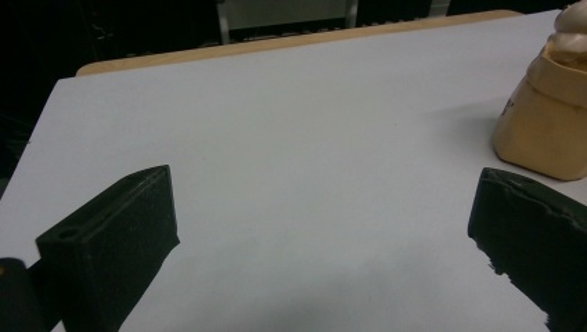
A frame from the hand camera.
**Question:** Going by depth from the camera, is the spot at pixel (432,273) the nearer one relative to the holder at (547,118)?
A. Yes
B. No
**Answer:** A.

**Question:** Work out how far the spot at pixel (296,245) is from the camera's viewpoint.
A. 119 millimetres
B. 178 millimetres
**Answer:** B.

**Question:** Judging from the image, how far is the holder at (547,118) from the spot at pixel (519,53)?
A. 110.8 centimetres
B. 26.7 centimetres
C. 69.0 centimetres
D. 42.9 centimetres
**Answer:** B.

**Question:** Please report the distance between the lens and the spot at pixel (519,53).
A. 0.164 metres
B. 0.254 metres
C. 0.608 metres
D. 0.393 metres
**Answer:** D.

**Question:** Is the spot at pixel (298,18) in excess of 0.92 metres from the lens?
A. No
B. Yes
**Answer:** B.

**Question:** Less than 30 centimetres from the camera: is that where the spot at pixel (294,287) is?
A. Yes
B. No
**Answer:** A.

